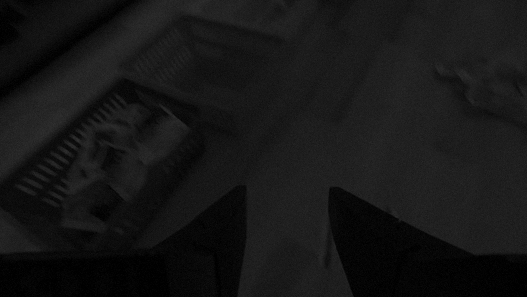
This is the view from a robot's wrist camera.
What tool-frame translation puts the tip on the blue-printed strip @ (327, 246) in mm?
right 39 mm / down 90 mm / forward 78 mm
